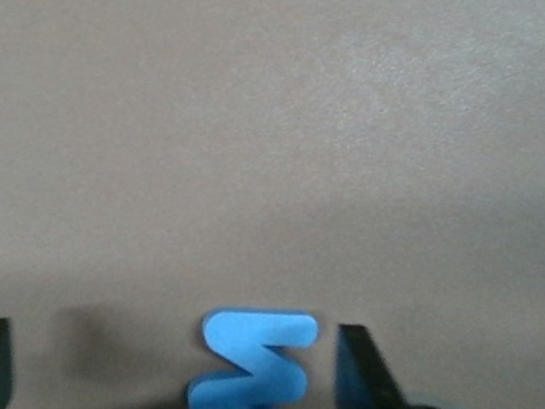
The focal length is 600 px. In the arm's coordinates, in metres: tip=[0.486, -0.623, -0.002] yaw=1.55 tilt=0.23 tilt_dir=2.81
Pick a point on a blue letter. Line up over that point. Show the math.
Blue letter: pixel (251, 379)
Where the gripper would land: (174, 352)
Error right in the picture ≈ 0.021 m
Error up in the picture ≈ -0.007 m
Picture right, in the arm's axes = (cos(yaw), sin(yaw)) = (cos(1.55), sin(1.55)) = (0.021, 1.000)
Picture up, in the arm's axes = (-sin(yaw), cos(yaw)) = (-1.000, 0.021)
Move = error right × picture right + error up × picture up = 0.021 × (0.021, 1.000) + (-0.007) × (-1.000, 0.021) = (0.007, 0.021) m
New position = tip + move = (0.486, -0.623) + (0.007, 0.021) = (0.493, -0.602) m
Length of the move = √(0.007² + 0.021²) = 0.022 m
Lined up already (within 0.02 m)? 0.022 ≥ 0.02, so no
